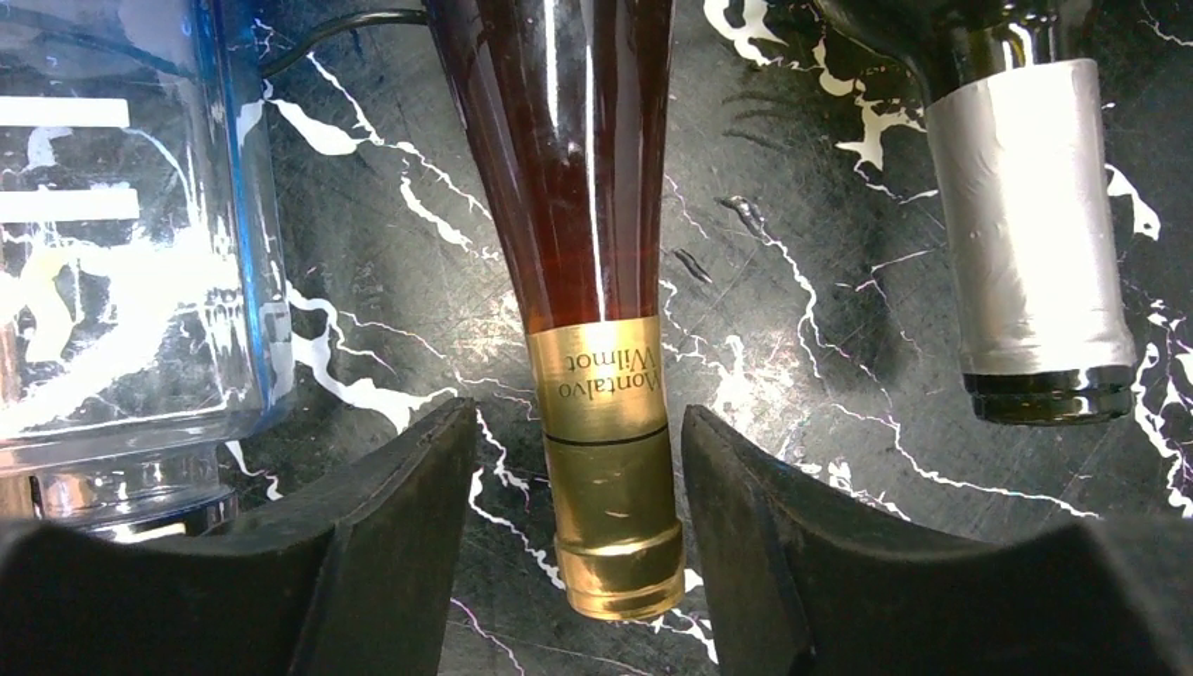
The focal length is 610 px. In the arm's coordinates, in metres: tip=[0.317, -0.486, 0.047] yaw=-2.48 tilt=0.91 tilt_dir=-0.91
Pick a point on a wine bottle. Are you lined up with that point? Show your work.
Wine bottle: at (557, 66)
Going straight down, the gripper lands at: (575, 416)
Offset right in the image ≈ -0.004 m
Offset up in the image ≈ 0.070 m
Image right, in the arm's axes = (cos(yaw), sin(yaw)) = (cos(-2.48), sin(-2.48)) = (-0.789, -0.614)
Image up, in the arm's axes = (-sin(yaw), cos(yaw)) = (0.614, -0.789)
Move = offset right × image right + offset up × image up = -0.004 × (-0.789, -0.614) + 0.070 × (0.614, -0.789) = (0.046, -0.053) m
Target = tip + move = (0.317, -0.486) + (0.046, -0.053) = (0.363, -0.539) m
Length of the move = √(0.046² + (-0.053)²) = 0.070 m
Lined up (within 0.02 m)? 0.070 ≥ 0.02, so no
